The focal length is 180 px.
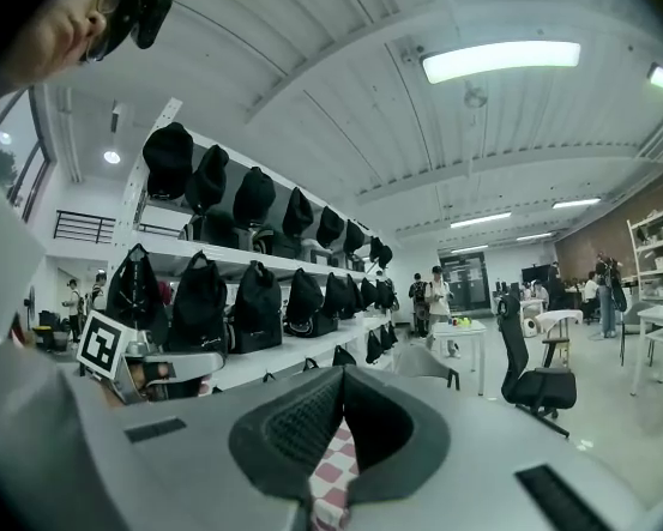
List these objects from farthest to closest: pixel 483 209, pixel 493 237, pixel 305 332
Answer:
1. pixel 493 237
2. pixel 483 209
3. pixel 305 332

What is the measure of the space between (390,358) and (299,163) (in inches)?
95.07

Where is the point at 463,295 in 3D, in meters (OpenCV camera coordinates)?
(3.274, 0.710, 3.813)

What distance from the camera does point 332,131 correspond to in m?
1.62

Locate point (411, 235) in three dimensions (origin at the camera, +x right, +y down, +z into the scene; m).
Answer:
(1.911, -0.739, 4.079)

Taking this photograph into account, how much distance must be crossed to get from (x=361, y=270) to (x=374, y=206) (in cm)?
185.7

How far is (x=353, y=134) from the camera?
1.67m

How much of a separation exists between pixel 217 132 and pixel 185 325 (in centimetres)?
189.0

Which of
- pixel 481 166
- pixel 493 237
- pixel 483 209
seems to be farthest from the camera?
pixel 493 237

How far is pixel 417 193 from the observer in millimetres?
2695

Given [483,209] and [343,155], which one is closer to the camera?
[343,155]

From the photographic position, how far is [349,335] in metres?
1.10

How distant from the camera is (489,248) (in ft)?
11.51

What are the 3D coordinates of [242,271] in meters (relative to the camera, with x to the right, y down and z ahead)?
(-0.389, 0.023, 0.757)

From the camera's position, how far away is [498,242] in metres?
3.37

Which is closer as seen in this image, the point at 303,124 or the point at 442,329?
the point at 303,124

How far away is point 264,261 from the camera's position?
0.69m

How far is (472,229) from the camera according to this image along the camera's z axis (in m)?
3.59

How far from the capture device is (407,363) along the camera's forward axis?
128.0 centimetres

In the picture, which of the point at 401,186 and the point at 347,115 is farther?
the point at 401,186

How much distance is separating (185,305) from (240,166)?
0.58 metres

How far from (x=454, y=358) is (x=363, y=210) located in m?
3.07

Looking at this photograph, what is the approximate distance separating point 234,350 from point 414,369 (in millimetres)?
1327
